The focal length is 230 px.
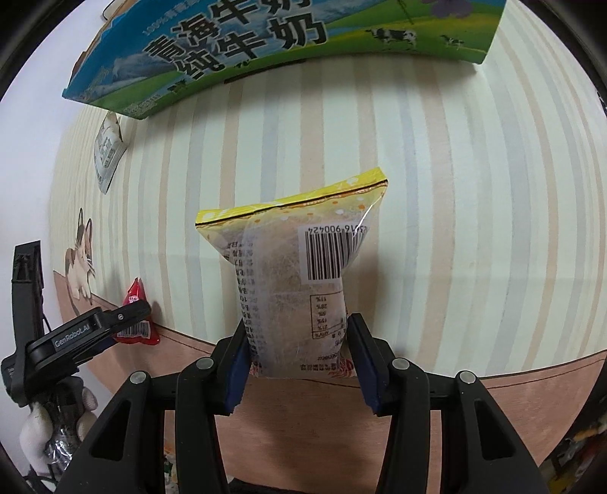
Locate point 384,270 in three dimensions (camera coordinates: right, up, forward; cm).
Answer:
(4.9, -0.8, 13.2)

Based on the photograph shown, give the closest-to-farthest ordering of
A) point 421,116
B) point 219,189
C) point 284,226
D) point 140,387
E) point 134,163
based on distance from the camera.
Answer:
point 140,387
point 284,226
point 421,116
point 219,189
point 134,163

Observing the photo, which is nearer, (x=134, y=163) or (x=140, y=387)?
(x=140, y=387)

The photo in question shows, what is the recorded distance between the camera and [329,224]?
8.7cm

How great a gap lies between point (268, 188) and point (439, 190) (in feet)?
0.355

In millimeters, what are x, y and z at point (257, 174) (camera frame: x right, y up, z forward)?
(-31, 56, 151)

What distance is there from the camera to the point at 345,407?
0.478 feet

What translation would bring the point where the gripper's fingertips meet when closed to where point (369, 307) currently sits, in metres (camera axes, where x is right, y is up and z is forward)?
(0.040, 0.005, 0.008)

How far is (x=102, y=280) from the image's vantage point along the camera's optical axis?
9.78 inches

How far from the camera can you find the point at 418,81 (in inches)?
4.21

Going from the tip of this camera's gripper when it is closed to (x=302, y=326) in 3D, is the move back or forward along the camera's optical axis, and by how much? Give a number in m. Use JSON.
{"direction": "back", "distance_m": 0.039}

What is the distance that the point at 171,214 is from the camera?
0.600 feet

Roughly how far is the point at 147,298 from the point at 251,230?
7.70 inches

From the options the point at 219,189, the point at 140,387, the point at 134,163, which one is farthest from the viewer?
the point at 134,163

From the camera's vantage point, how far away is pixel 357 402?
0.142 m

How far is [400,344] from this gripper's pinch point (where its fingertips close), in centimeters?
6.5

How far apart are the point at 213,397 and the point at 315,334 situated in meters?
0.047

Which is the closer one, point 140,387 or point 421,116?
point 140,387

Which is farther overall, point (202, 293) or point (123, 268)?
point (123, 268)

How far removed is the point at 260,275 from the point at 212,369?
3.9 cm

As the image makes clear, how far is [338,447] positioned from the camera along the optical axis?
15.0cm

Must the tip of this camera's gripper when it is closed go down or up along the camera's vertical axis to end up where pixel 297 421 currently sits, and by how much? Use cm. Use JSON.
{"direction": "down", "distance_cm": 10.0}

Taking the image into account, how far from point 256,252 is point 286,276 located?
15 mm

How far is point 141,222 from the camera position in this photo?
201 mm

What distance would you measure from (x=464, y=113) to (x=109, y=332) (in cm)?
30.9

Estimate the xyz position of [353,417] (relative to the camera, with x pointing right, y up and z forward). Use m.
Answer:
(0.039, -0.121, 0.144)

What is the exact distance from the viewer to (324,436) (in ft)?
0.504
